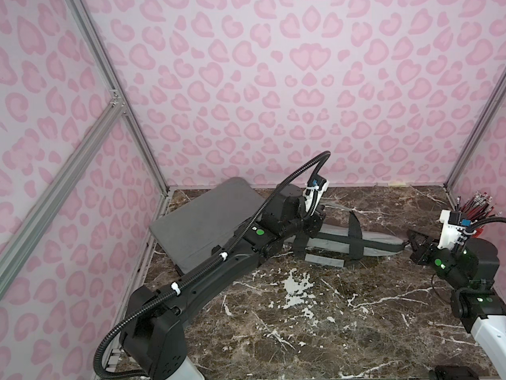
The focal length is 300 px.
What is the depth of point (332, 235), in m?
0.802
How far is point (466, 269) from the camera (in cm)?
60.5
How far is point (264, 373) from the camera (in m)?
0.798
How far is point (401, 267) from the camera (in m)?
0.989
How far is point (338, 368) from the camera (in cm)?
80.5
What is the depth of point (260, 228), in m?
0.604
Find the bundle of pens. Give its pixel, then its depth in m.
(476, 203), 0.933 m
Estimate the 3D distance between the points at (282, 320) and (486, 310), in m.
0.531
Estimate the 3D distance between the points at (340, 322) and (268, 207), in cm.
47.4
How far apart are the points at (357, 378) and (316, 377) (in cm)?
11.0
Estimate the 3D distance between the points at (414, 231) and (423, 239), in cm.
3.8
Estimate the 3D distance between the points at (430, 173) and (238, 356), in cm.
99.8
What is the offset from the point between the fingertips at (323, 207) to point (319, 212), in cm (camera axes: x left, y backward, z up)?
1.8, 9.4, -1.3
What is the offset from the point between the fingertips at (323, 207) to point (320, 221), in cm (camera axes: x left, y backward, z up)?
1.7, 10.5, -3.3
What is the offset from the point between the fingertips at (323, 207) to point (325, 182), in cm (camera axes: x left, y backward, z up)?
0.6, 10.9, 5.6
